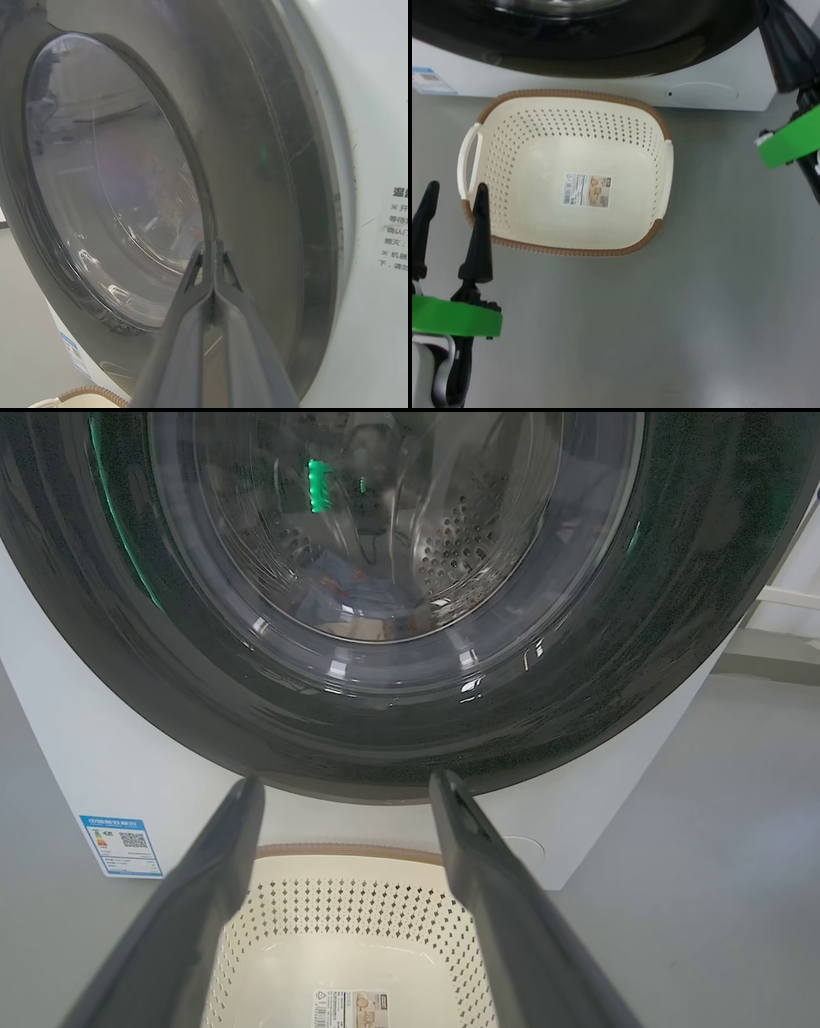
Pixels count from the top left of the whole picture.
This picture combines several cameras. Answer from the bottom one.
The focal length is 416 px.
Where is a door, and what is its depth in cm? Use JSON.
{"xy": [582, 693], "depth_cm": 30.3}
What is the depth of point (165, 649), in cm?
29.6
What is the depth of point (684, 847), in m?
0.637
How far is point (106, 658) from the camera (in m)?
0.288
